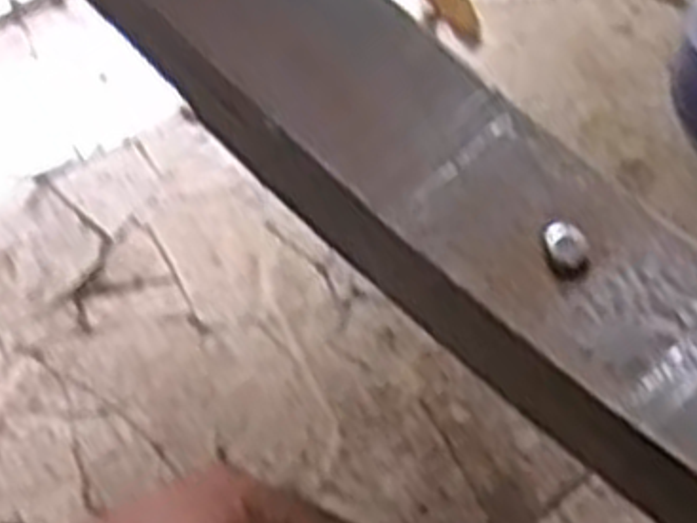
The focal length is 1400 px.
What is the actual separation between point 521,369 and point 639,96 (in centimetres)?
38.6

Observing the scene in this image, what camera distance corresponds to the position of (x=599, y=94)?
75.4 centimetres

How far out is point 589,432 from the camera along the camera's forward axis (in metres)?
0.397

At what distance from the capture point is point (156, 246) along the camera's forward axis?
2.307 ft

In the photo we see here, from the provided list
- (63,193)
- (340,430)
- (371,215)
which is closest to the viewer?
(371,215)

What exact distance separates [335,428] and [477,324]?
0.849 ft

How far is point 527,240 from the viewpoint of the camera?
16.23 inches

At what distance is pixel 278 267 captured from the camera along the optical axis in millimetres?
695

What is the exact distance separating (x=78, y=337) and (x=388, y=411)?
0.152 m

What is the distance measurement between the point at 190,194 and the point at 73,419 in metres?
0.135

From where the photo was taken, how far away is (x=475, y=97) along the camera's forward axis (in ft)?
1.422

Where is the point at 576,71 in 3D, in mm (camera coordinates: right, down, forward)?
(125, -104, 761)

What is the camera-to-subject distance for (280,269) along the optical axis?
69.5 cm

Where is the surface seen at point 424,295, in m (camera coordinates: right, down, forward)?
(0.022, 0.010, 0.412)

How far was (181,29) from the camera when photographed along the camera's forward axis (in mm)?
426

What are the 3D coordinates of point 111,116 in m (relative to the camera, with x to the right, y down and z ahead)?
(-0.126, -0.077, 0.749)

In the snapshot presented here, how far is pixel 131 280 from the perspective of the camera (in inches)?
27.20

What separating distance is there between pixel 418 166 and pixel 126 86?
14.82 inches

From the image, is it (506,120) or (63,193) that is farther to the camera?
(63,193)

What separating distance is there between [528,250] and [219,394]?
282mm

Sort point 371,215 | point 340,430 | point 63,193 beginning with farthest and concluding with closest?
point 63,193
point 340,430
point 371,215

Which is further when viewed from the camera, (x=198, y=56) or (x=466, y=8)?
(x=466, y=8)
